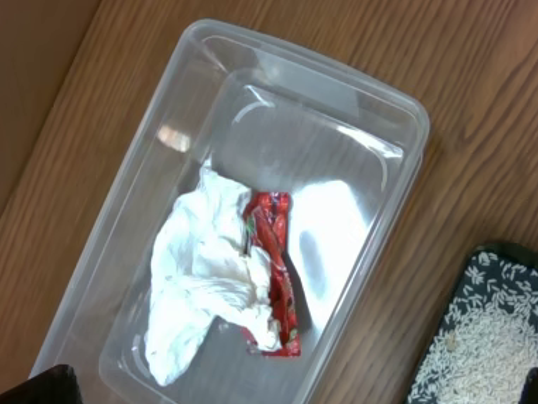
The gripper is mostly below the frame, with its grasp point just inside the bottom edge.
<question>With 700 mm more along my pointing direction, would I still be short of the red wrapper at (266, 214)?</question>
<answer>Nope.</answer>
<question>distance left right from fingers to the red wrapper at (266, 214)? Use a full sentence.</question>
<answer>The sideways correction needed to align the end effector with the red wrapper at (266, 214) is 29 mm left.</answer>
